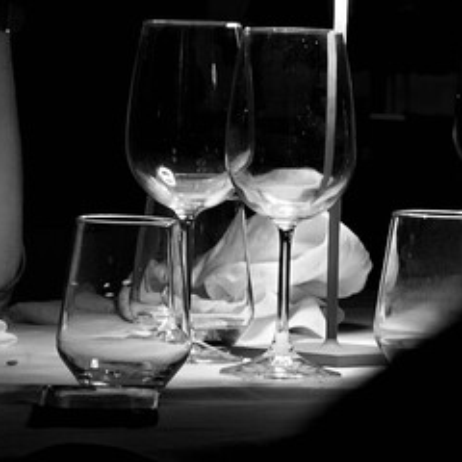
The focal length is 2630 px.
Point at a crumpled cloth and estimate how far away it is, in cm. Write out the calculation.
Location: (264, 278)
Opposite edges: (10, 316), (368, 262)
Span in pixels = sqrt((368 - 10)^2 + (316 - 262)^2) = 362 px
Real span: about 25.7 cm
Depth = focal length * real span / span in pixels = 2630 * 25.7 / 362 = 186.7 cm
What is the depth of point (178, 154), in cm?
174.7
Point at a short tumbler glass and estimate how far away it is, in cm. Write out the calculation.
Location: (120, 310)
Opposite edges: (122, 216), (124, 385)
Span in pixels = sqrt((124 - 122)^2 + (385 - 216)^2) = 169 px
Real span: about 9.9 cm
Depth = focal length * real span / span in pixels = 2630 * 9.9 / 169 = 154.1 cm
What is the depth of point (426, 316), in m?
1.61
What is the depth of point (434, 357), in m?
1.13
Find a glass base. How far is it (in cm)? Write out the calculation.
Location: (280, 368)
Opposite edges: (224, 368), (339, 374)
Span in pixels = sqrt((339 - 224)^2 + (374 - 368)^2) = 115 px
Real span: about 7.4 cm
Depth = focal length * real span / span in pixels = 2630 * 7.4 / 115 = 169.2 cm
